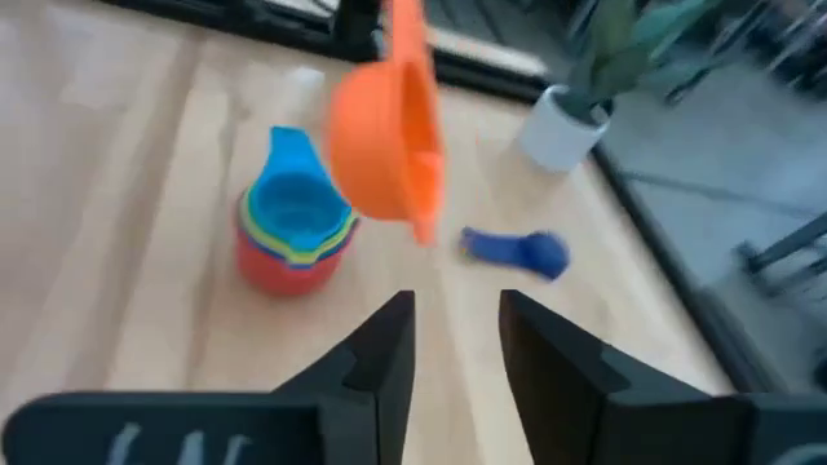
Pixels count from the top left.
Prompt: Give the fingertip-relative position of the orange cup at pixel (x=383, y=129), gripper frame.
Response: Approximately 20 mm left, 42 mm up and 25 mm forward.

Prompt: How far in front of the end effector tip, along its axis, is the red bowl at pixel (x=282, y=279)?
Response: Approx. 154 mm.

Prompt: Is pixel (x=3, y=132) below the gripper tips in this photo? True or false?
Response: False.

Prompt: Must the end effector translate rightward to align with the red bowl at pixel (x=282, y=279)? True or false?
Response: False.

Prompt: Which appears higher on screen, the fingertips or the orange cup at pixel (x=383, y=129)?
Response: In the picture, the orange cup at pixel (x=383, y=129) appears higher than the fingertips.

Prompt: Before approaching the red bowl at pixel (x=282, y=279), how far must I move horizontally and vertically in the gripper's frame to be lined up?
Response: To center the red bowl at pixel (x=282, y=279) on the tool axis, the gripper moves 99 mm left and 70 mm down.

